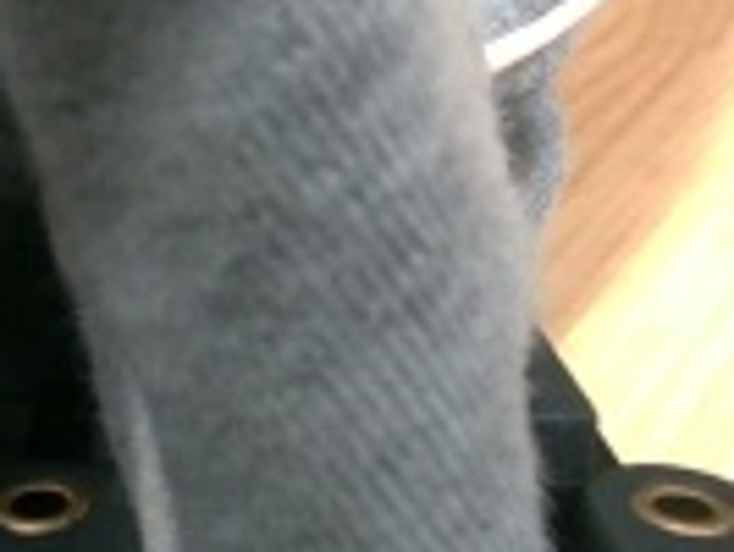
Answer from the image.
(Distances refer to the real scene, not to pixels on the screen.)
Query: distance between pixel column 698, row 278 and pixel column 234, row 63? Reply in plain English.
Result: A straight line from pixel column 698, row 278 to pixel column 234, row 63 would be 9.4 cm long.
Query: For this image, determine the depth of pixel column 698, row 278. Reply in plain English.
Result: The range from the camera to pixel column 698, row 278 is 13.4 cm.
Query: Which of these is closer to the viewer: pixel column 19, row 488 or pixel column 234, row 63? Reply in plain English.
Result: Of pixel column 234, row 63 and pixel column 19, row 488, the one nearer the lens is pixel column 234, row 63.
Query: Now find how far pixel column 68, row 527 is from pixel column 510, row 422. Reply in plain English.
Result: A string stretched from pixel column 510, row 422 to pixel column 68, row 527 would measure 2.6 cm.
Query: Pixel column 68, row 527 and pixel column 587, row 124: how much farther off is the second one? Reply in plain English.
Result: The depth of pixel column 587, row 124 exceeds that of pixel column 68, row 527 by 7.6 cm.
Query: Are the camera and pixel column 510, row 422 more than 4 cm apart?
Result: yep
Query: How far is it from pixel column 19, row 488 over to pixel column 587, row 124? Reply in plain English.
Result: The estimated distance from pixel column 587, row 124 to pixel column 19, row 488 is 9.1 cm.
Query: How far away does pixel column 400, row 433 sit from the point where this was shot? Reply in plain English.
Result: Measured from the camera, pixel column 400, row 433 is 5.6 cm away.
